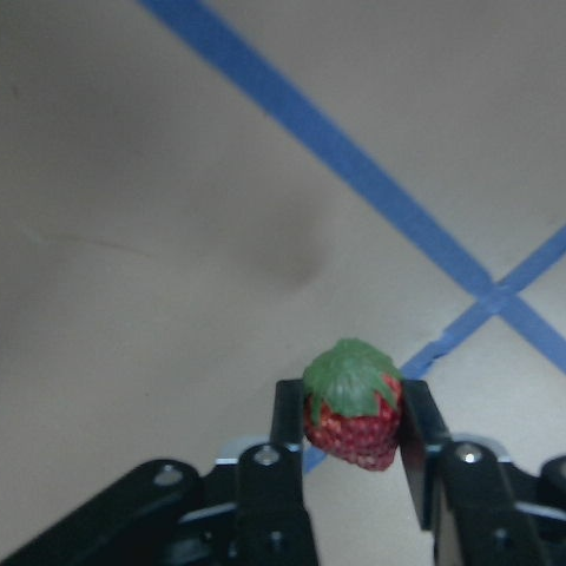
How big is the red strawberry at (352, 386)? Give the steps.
Real span ≈ 3.4 cm
Edge pixels: (352, 339), (352, 462)
Span in the image = 462 − 339 = 123 px
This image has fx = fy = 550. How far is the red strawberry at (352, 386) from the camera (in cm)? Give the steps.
Distance = focal length × real span ÷ span in the image = 550 × 3.4 ÷ 123 = 15.2 cm
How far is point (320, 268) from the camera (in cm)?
15.2
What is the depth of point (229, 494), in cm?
10.0
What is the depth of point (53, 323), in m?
0.156
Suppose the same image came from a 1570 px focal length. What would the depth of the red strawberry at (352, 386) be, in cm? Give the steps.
Distance = focal length × real span ÷ span in the image = 1570 × 3.4 ÷ 123 = 43.4 cm
